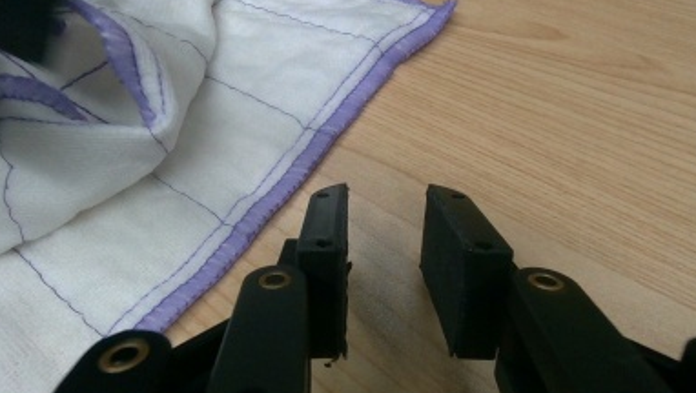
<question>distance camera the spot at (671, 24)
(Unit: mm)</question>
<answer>165 millimeters</answer>
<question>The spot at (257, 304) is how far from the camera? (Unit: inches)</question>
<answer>2.4 inches</answer>
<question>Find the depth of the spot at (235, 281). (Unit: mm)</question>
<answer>117 millimeters</answer>
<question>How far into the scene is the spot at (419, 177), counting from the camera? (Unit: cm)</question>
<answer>13.2 centimeters</answer>
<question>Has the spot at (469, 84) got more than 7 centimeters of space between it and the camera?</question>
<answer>yes</answer>
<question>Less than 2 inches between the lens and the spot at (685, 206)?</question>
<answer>no</answer>
